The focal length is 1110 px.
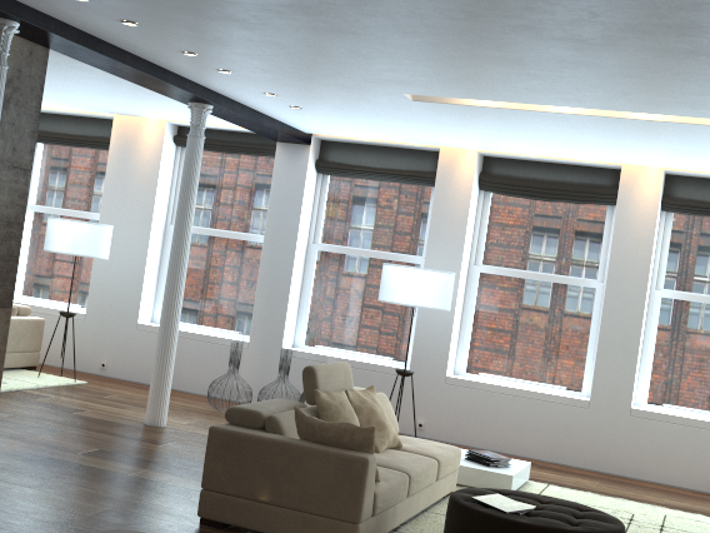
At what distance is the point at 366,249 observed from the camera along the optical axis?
1215 centimetres

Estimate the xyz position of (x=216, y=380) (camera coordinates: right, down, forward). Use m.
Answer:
(-1.53, 1.26, 12.22)

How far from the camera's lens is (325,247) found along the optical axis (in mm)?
12252

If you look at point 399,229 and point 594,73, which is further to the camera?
point 399,229

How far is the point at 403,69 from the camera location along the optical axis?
7447 millimetres

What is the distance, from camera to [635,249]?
1092cm

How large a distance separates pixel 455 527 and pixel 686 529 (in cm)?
283

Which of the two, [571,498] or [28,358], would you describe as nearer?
[571,498]

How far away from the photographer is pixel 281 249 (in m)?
12.1

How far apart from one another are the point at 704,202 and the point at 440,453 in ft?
14.6

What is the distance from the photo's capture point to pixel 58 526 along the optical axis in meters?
6.04

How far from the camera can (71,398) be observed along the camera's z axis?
10679 mm

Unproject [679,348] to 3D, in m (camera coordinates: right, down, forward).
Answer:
(3.19, 0.80, 11.08)

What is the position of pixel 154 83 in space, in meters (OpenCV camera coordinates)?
(-1.63, -1.49, 8.93)

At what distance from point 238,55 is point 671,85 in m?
2.93

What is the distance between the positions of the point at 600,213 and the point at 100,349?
578 centimetres

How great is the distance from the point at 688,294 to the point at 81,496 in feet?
21.8

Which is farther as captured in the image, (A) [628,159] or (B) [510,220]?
(B) [510,220]

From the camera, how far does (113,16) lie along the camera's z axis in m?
6.97

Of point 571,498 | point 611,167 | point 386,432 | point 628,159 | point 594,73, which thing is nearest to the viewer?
point 594,73

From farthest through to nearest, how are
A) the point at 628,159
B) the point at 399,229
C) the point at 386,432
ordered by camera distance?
the point at 399,229 > the point at 628,159 > the point at 386,432

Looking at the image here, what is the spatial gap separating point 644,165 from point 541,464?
121 inches

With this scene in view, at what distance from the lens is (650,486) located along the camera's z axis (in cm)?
1058
